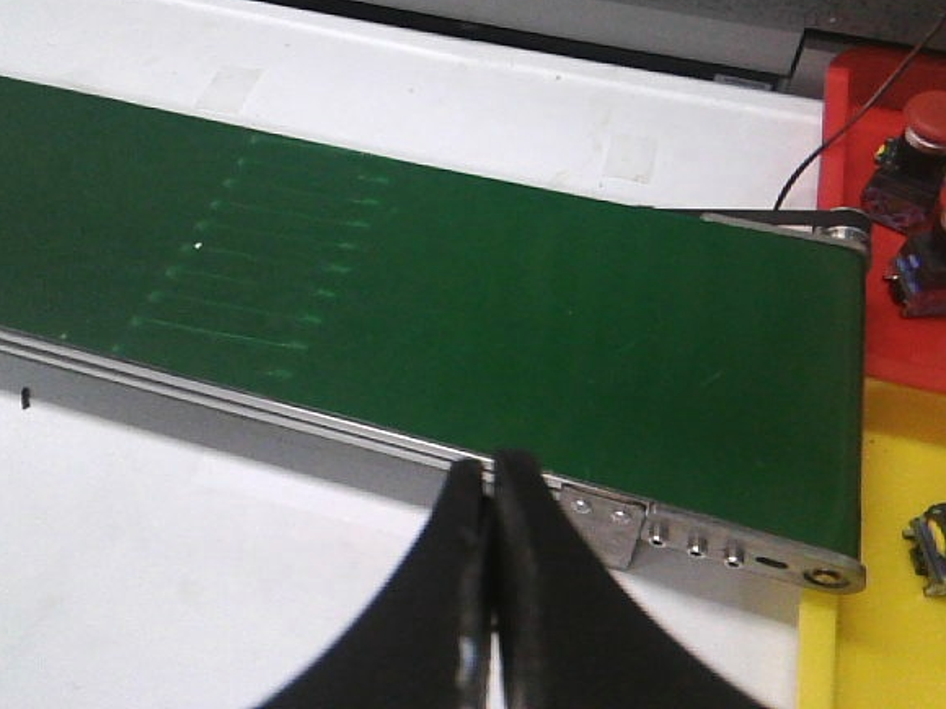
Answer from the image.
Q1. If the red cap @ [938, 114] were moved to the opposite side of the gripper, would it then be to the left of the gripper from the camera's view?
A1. yes

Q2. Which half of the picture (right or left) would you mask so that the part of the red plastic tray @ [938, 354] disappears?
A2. right

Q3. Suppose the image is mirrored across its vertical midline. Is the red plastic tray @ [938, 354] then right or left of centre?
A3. left

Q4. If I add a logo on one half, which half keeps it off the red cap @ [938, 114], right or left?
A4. left

